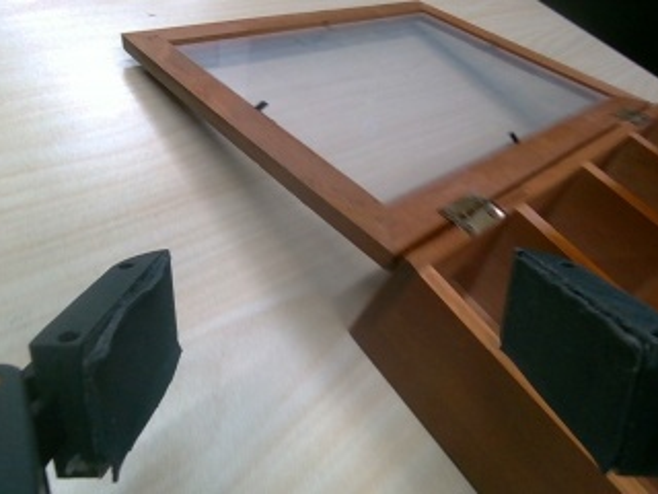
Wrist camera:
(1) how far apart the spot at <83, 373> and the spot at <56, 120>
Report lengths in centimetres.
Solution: Best guess: 18.9 cm.
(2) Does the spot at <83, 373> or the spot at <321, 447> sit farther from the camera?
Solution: Probably the spot at <321, 447>.
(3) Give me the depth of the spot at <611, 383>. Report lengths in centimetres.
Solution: 7.0 cm.
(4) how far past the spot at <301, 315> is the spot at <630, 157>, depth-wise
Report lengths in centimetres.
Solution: 7.5 cm behind.
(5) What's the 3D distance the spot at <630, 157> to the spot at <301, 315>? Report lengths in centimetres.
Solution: About 20.6 cm.
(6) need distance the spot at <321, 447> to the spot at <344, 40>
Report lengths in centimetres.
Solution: My estimate is 28.1 cm.
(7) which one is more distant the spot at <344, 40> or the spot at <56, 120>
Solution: The spot at <344, 40> is more distant.
